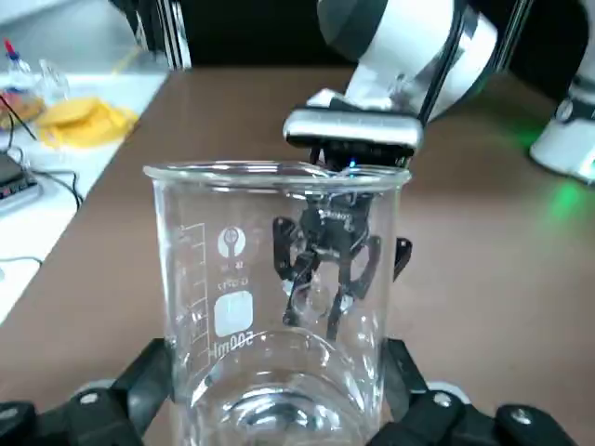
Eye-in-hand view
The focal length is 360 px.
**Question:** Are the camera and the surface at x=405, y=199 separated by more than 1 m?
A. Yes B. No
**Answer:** B. No

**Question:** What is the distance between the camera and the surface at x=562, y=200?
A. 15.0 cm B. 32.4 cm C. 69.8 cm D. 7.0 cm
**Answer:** C. 69.8 cm

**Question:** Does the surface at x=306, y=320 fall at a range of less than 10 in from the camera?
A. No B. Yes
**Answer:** B. Yes

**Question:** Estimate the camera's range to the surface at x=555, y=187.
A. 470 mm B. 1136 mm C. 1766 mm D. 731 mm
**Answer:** D. 731 mm

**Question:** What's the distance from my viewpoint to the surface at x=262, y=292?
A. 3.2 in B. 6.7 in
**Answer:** B. 6.7 in

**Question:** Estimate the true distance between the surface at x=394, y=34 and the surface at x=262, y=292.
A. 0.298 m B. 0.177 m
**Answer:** A. 0.298 m

